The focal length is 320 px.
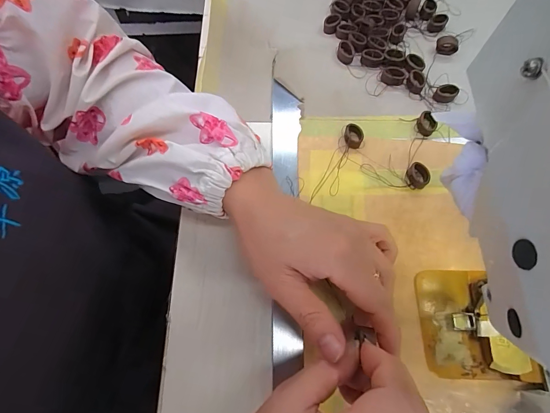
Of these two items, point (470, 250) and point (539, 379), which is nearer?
point (539, 379)

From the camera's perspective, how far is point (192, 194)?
0.217 metres

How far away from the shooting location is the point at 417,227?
0.849ft

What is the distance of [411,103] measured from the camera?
0.303 meters

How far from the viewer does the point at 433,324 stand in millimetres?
235

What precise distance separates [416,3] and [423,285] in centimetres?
29.5

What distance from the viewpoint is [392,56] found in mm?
313

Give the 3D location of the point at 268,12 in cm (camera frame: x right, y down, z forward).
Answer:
(-0.7, -21.0, 35.2)

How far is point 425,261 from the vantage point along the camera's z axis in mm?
251

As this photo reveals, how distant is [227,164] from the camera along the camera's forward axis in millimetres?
210

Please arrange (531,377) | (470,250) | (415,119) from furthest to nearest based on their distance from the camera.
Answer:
(415,119) → (470,250) → (531,377)

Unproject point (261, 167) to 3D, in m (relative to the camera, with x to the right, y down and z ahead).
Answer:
(-0.010, -0.028, 0.231)

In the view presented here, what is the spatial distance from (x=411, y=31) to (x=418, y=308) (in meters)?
0.280

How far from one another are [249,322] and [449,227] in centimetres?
17.5

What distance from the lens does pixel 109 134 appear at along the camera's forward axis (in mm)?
238

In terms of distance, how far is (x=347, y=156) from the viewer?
0.282 meters

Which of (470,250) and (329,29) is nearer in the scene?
(470,250)

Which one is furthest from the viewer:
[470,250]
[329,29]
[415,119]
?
[329,29]

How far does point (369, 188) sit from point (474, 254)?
95 mm

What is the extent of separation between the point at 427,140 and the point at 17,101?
0.313 metres

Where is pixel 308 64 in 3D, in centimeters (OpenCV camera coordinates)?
(3.3, -14.2, 32.3)

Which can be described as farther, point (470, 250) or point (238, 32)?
point (238, 32)

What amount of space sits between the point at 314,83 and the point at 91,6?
189 mm
